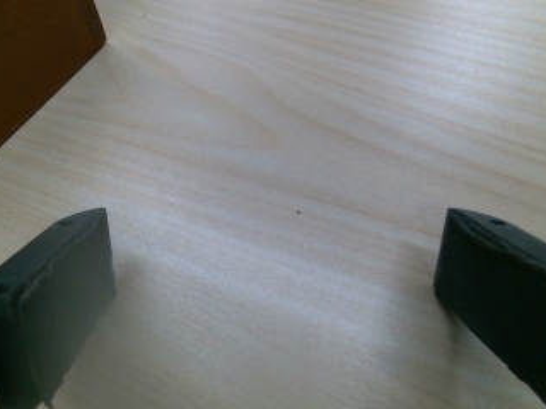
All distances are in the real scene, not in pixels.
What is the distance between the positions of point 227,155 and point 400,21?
0.11m

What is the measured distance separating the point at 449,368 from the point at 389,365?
17 millimetres

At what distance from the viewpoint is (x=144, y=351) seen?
0.10 metres

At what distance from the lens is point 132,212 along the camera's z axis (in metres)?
0.12

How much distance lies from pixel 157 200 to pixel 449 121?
11.7cm

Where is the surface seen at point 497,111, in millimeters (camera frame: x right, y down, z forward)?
(89, -37, 156)

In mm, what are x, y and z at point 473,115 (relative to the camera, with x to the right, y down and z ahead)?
(80, -36, 155)

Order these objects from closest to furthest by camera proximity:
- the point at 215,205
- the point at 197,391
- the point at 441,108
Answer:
the point at 197,391, the point at 215,205, the point at 441,108

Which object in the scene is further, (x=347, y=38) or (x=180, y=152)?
(x=347, y=38)

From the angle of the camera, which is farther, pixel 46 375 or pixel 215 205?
pixel 215 205

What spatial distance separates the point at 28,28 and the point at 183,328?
13.3 cm

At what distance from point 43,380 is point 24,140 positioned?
0.12 metres

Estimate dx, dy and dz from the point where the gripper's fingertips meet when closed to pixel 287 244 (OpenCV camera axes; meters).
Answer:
(0.005, 0.007, 0.009)

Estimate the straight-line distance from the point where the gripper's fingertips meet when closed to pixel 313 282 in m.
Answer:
0.02

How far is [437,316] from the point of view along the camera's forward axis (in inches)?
4.50

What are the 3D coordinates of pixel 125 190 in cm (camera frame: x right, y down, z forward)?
(-5.3, -0.5, 12.9)

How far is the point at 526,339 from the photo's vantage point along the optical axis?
7.1 cm

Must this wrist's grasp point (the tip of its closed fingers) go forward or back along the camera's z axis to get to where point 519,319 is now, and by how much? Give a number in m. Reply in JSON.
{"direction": "back", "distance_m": 0.040}

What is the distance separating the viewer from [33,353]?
0.06 m

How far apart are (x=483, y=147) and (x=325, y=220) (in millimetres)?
71

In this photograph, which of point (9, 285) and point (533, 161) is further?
point (533, 161)

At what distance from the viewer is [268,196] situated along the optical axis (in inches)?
5.11

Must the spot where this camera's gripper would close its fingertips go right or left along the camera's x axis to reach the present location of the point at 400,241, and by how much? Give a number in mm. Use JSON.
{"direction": "right", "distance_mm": 42}

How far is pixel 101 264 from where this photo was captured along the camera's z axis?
0.08 meters

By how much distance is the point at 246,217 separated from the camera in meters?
0.12

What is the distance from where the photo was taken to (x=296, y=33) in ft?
0.57

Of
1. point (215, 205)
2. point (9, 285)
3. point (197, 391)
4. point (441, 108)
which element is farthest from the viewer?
point (441, 108)
